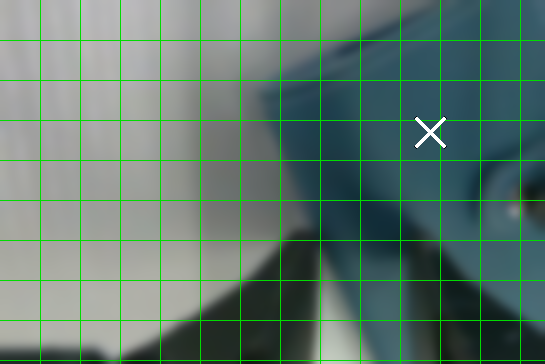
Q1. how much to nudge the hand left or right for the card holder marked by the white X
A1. right: 0.6 in

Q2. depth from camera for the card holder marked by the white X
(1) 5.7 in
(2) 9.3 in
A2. 1

